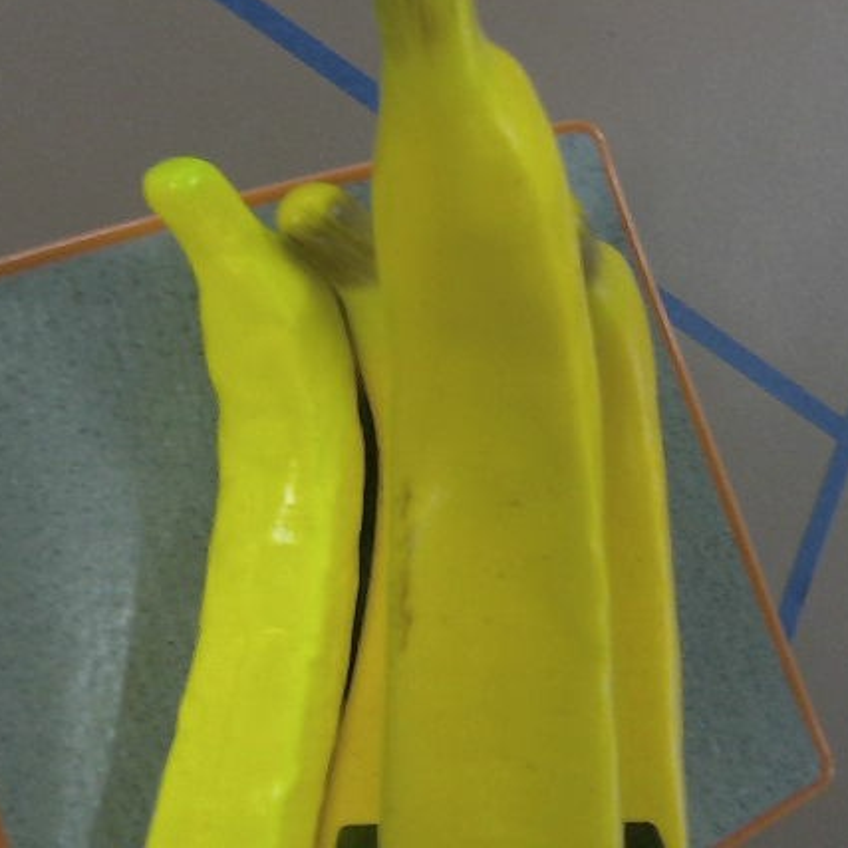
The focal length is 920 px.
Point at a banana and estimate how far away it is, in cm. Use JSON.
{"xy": [499, 749], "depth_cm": 11.7}
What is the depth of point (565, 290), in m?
0.126
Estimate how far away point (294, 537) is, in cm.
20.0
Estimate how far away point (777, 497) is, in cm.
30.8
